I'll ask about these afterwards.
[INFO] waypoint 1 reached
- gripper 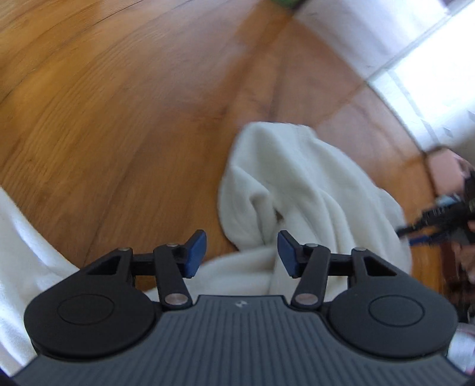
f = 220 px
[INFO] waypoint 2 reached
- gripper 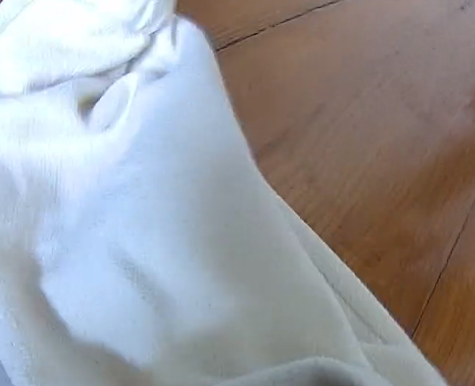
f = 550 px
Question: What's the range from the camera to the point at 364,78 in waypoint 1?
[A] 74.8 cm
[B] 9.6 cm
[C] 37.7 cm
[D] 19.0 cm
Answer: A

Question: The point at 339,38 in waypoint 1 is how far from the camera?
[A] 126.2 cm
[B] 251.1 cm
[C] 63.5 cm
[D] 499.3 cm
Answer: C

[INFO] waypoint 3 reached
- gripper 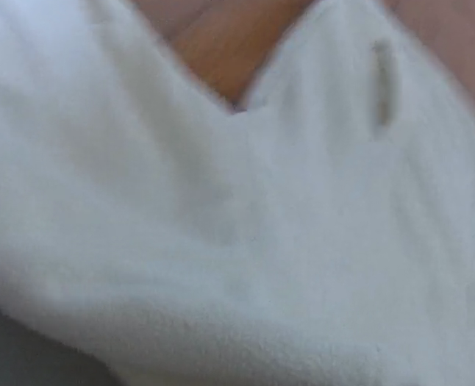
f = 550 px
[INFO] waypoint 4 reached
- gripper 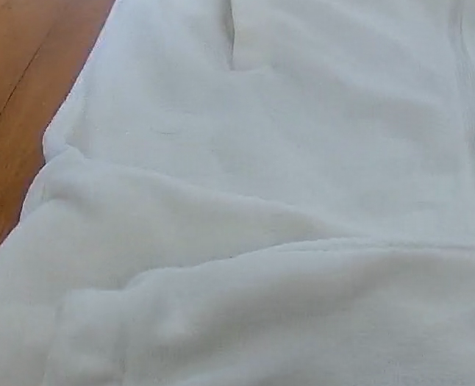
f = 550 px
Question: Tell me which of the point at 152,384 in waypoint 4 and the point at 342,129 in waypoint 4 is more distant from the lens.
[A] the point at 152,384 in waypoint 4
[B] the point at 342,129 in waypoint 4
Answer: B

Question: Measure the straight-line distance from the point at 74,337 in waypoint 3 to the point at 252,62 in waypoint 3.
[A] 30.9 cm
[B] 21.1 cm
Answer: B

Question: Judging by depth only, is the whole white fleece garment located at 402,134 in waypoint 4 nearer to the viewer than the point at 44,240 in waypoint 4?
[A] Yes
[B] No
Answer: B

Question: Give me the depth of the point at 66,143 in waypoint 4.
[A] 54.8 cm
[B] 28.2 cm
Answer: B

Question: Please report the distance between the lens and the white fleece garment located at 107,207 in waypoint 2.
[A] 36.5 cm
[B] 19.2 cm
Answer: B

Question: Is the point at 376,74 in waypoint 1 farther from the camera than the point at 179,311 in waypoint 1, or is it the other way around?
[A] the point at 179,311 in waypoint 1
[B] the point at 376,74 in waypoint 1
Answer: B

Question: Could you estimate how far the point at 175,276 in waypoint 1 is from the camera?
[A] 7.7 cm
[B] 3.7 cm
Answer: A

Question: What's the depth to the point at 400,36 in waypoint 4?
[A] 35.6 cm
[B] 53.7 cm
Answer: A

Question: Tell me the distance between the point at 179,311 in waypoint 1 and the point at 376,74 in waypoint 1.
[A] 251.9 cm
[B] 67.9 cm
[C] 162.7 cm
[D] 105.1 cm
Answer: D

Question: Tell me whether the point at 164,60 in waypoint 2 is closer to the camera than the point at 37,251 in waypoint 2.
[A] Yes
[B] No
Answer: B

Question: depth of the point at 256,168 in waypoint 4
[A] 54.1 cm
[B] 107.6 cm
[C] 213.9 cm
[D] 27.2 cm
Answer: D

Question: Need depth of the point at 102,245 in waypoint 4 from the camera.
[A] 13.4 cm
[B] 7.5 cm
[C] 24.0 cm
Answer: C

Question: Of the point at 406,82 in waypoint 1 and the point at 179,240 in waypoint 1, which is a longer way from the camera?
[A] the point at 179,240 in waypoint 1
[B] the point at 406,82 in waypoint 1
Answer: B

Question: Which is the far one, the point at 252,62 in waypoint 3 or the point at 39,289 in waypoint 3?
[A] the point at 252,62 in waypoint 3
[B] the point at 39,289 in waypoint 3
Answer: A

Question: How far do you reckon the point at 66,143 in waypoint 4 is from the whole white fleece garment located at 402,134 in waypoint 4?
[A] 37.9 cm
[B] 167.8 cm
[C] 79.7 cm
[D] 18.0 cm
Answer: D

